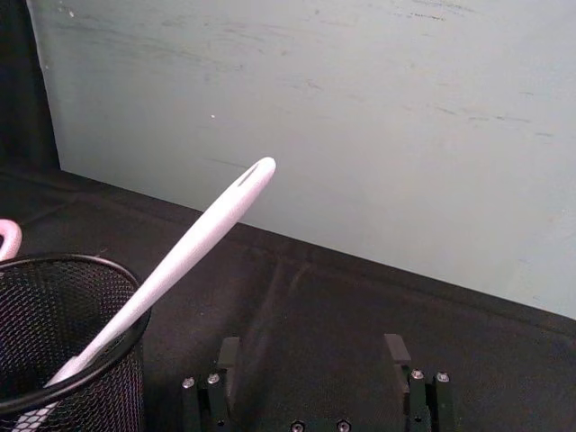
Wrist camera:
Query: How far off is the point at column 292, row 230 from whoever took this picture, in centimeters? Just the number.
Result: 78.5
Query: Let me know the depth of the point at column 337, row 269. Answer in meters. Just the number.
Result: 0.378
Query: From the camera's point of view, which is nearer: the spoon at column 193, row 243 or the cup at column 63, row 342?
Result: spoon
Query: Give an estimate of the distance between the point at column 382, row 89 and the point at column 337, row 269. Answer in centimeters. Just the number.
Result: 38.0
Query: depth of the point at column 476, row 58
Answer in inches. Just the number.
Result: 21.9
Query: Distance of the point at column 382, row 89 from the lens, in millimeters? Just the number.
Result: 613
